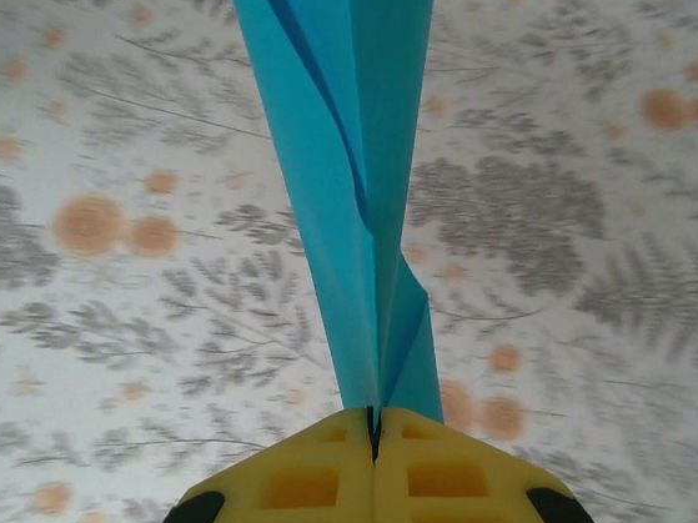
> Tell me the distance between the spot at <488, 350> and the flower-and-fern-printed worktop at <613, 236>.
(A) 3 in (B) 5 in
(B)
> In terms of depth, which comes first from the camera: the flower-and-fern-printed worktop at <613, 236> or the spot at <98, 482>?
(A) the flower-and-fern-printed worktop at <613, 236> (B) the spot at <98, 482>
(B)
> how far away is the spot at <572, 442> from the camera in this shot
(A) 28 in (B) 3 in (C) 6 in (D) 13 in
(D)
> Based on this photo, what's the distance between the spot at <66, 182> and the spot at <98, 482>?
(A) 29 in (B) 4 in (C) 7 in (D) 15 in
(C)
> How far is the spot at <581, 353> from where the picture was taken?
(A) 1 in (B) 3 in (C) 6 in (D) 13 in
(D)
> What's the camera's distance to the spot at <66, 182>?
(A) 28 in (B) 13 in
(B)
